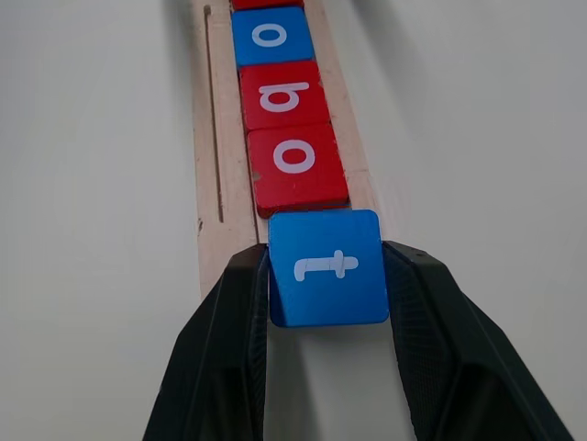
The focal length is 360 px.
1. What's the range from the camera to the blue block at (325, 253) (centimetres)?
9.7 cm
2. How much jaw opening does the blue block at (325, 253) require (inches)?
1.1 in
